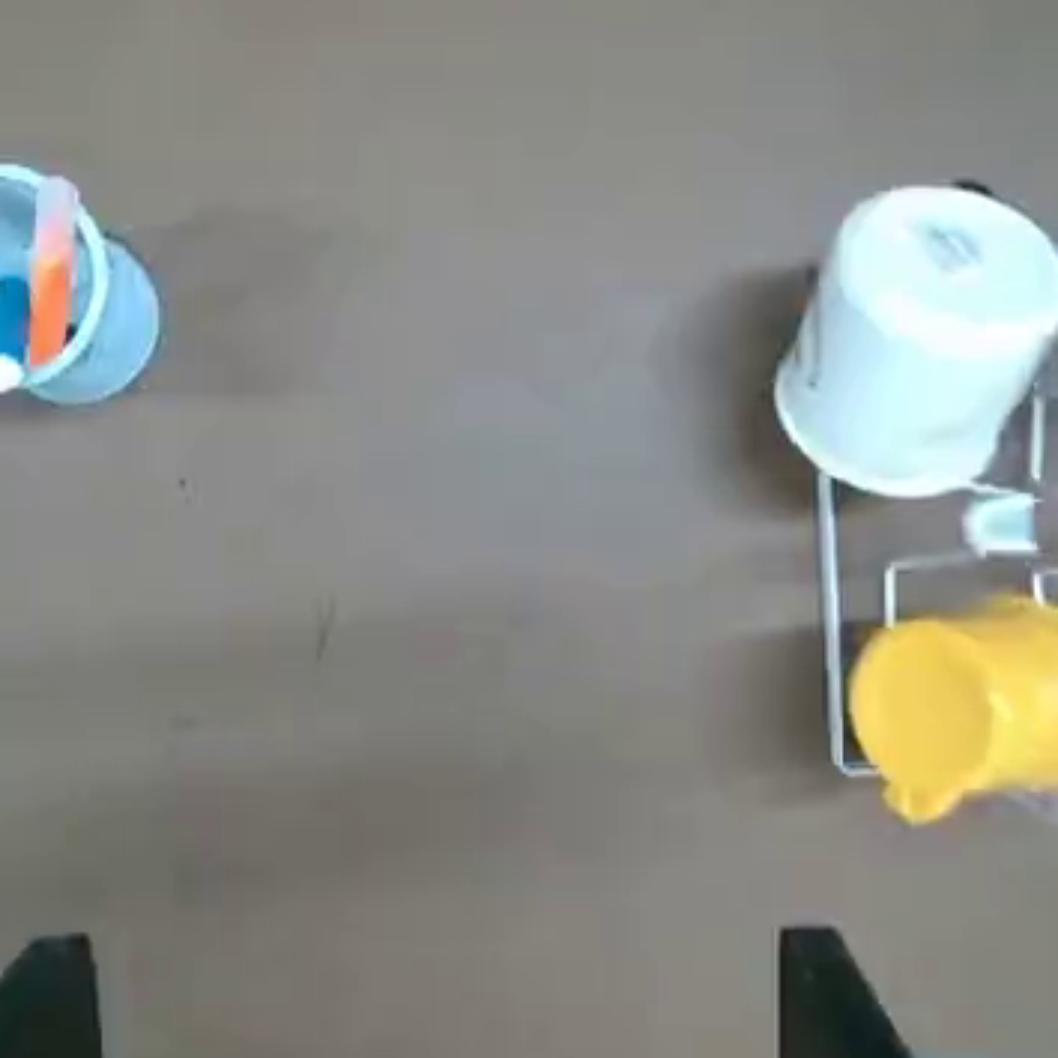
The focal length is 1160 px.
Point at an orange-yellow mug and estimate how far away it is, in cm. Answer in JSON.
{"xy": [981, 697], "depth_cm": 41.0}
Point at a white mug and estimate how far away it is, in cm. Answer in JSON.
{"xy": [919, 378], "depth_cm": 41.8}
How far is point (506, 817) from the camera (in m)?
0.568
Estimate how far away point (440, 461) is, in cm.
56.4
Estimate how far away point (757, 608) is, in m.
0.567
